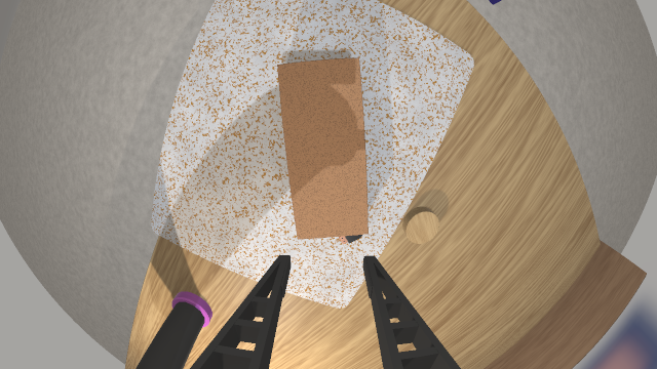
**In this picture, how far from the camera is the box near x=325, y=147? I need it in centimeters.**
approx. 28.0 centimeters

**Could you work out the distance between the box near x=325, y=147 and the plug near x=349, y=238? I need it in centimeters.**
approx. 15.3 centimeters

**From the camera, how far is the plug near x=349, y=238? I need it in centimeters.**
approx. 36.2 centimeters

**Along the viewing direction, how far away is the cylinder near x=421, y=224? I need it in centimeters.**
approx. 34.7 centimeters

**In the actual world, the cylinder near x=421, y=224 is how far from the surface at x=484, y=321? I need it in centimeters.**
approx. 38.3 centimeters

**Estimate the distance from the camera to the surface at x=100, y=63. I need it in centimeters.**
approx. 104.0 centimeters

